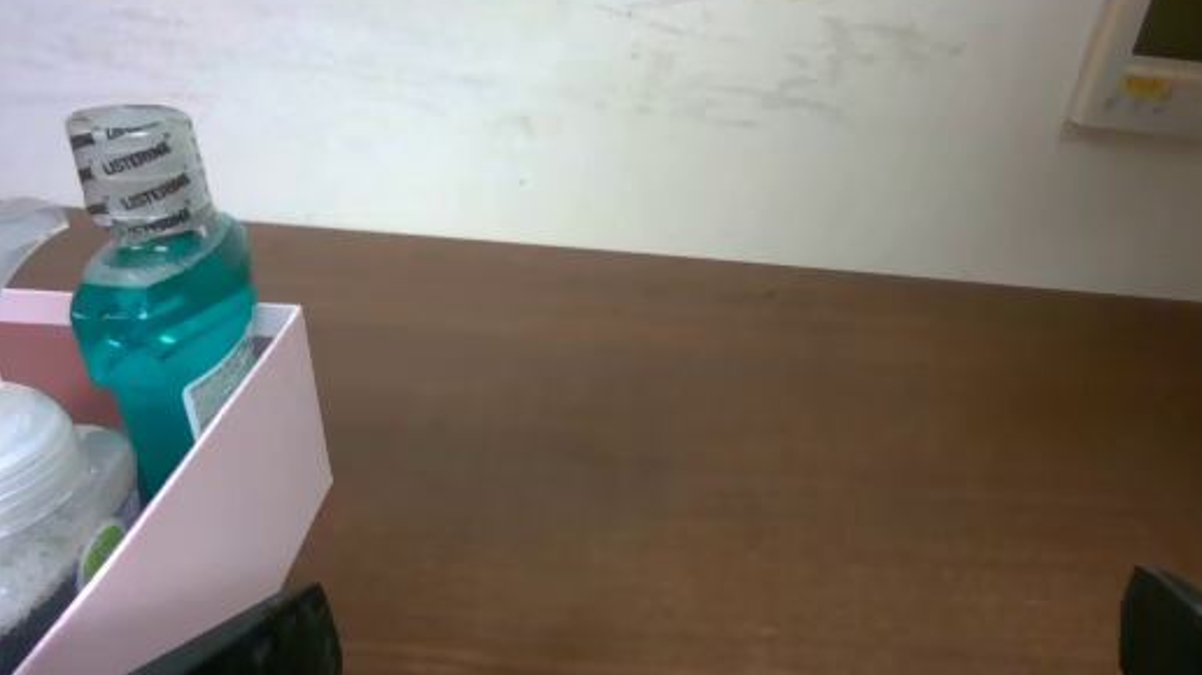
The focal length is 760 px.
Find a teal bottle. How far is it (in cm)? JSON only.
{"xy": [168, 301], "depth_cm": 23.4}
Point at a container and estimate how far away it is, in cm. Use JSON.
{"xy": [220, 485], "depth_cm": 24.2}
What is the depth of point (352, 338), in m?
0.464
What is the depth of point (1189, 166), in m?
0.597
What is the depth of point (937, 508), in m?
0.386
